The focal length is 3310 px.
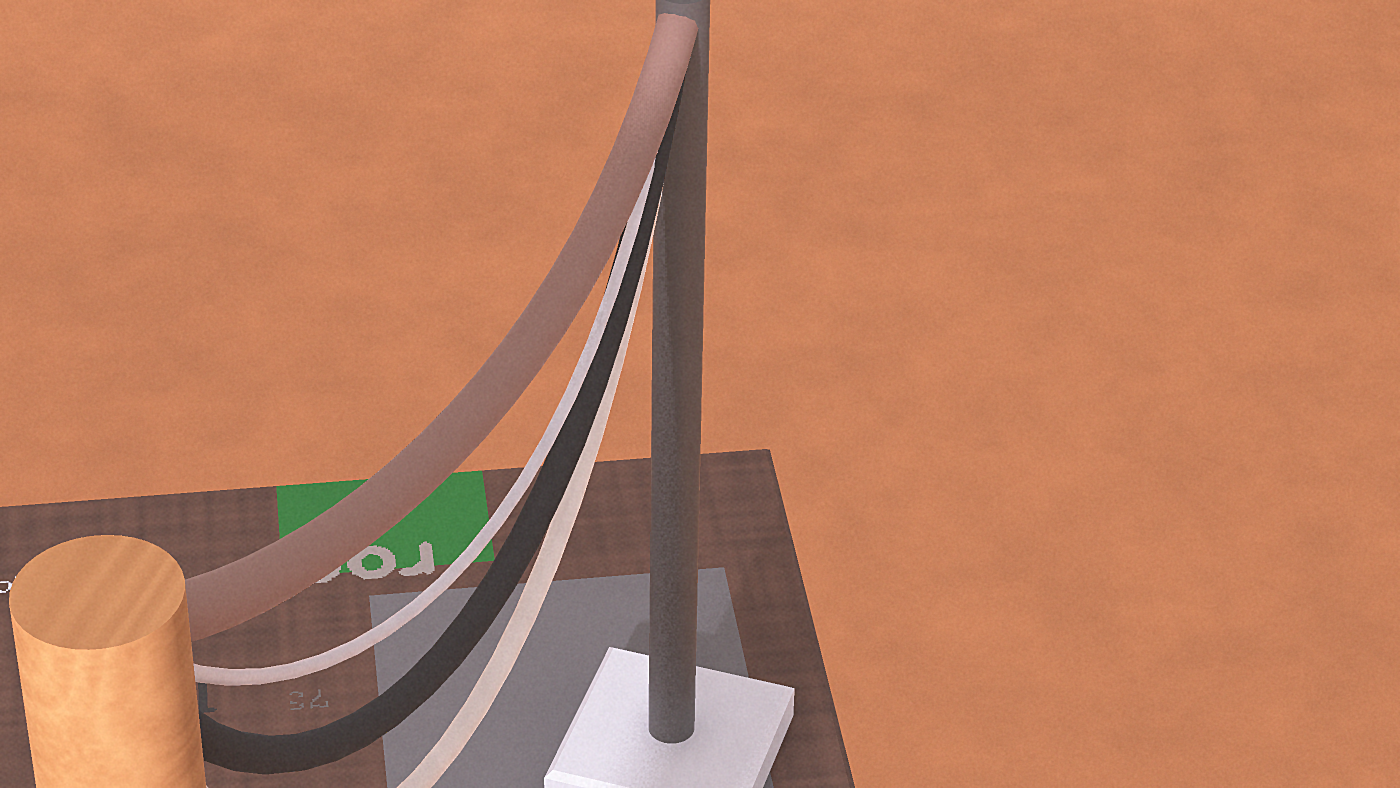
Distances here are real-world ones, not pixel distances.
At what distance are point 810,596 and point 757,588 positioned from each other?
0.94m

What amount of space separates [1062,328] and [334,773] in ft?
4.20

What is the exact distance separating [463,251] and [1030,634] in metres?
0.52

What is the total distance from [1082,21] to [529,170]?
18.12 inches

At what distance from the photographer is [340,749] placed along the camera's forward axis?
65.8cm

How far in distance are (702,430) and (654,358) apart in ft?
4.01

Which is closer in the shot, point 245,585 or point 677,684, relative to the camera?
point 245,585

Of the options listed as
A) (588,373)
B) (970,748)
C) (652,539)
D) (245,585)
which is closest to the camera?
(245,585)

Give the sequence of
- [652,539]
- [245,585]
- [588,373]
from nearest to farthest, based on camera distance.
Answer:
[245,585] → [588,373] → [652,539]

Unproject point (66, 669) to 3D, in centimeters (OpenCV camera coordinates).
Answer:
(-10.0, 4.4, 52.5)

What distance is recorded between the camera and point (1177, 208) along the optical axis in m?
2.31

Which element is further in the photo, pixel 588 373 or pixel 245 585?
pixel 588 373

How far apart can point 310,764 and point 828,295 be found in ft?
5.21

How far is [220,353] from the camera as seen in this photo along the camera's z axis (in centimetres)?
215.5

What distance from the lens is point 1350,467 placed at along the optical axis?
6.828ft

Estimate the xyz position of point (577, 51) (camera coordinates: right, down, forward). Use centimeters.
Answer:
(-9.1, -25.4, 245.5)

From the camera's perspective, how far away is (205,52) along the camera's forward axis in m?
2.45

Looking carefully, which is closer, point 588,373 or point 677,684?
point 588,373

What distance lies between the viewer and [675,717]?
3.130ft

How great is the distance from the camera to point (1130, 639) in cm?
195.0

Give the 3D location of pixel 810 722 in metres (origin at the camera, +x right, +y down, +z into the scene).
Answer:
(0.033, 0.098, 0.990)

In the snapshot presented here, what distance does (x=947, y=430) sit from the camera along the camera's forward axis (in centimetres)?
210.4

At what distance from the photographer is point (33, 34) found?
2.46 metres
